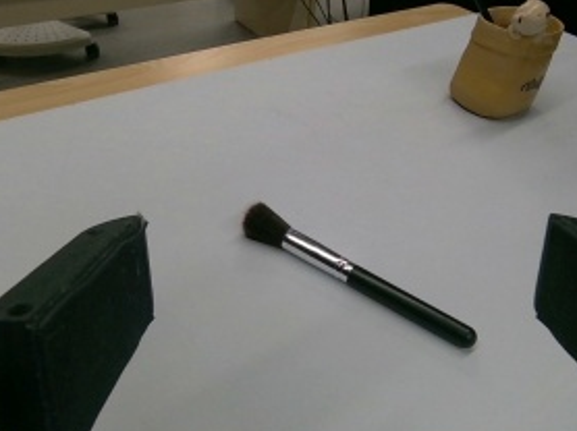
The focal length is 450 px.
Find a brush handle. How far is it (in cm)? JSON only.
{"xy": [362, 280], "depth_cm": 25.4}
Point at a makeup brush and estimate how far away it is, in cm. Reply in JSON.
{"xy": [268, 228], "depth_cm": 27.6}
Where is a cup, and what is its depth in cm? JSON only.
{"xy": [505, 59], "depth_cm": 37.8}
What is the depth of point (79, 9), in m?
1.300
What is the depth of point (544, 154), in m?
0.376
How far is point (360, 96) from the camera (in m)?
0.431
